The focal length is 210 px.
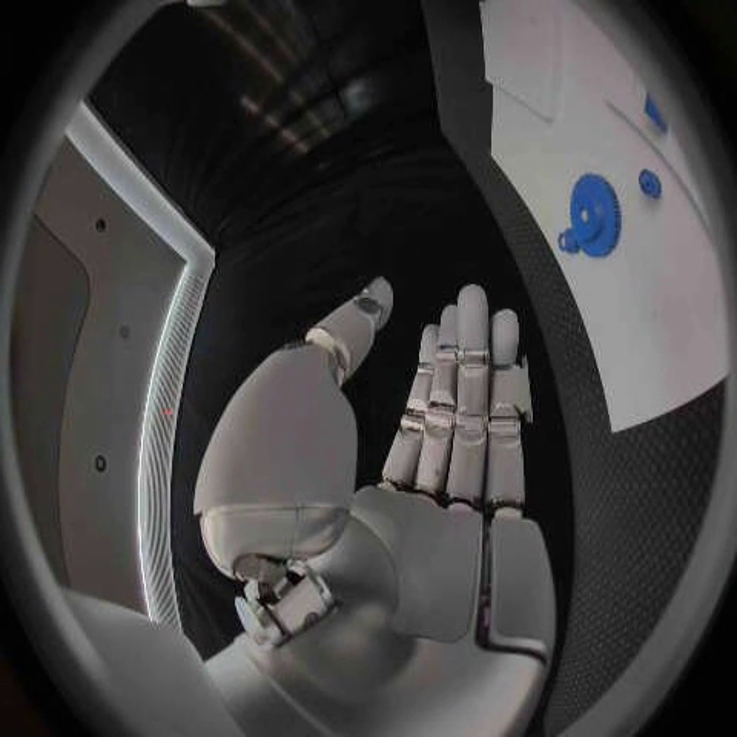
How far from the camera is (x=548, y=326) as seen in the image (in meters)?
0.24

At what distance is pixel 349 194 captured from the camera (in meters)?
1.04

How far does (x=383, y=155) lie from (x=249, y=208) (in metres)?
1.05

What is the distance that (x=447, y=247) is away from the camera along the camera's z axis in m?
0.75

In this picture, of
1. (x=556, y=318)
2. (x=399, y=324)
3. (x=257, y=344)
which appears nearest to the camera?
(x=556, y=318)

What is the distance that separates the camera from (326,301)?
0.89 m

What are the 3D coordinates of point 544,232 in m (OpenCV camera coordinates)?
(0.230, -0.146, 0.199)

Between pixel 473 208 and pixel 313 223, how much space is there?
0.85 meters

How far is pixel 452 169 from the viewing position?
843mm

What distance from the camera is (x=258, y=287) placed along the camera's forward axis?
110.6 cm

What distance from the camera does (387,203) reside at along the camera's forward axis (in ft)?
3.01

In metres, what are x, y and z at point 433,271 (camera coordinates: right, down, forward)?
(0.235, -0.299, 0.743)

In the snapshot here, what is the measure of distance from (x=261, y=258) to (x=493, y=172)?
4.380 ft

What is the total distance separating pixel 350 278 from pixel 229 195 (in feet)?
4.08

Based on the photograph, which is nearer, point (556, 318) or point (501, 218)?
point (556, 318)

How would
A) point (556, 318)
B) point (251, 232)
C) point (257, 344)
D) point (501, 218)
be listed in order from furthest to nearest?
point (251, 232), point (257, 344), point (501, 218), point (556, 318)

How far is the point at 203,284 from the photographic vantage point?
1.39m

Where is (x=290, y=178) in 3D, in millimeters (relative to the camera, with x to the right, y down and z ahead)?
(-560, -1052, 1151)

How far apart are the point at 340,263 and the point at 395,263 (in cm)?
26.9

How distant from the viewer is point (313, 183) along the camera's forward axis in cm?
121.3

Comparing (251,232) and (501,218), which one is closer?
(501,218)

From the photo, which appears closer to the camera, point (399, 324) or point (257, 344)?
point (399, 324)

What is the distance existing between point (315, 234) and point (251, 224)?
85.1cm
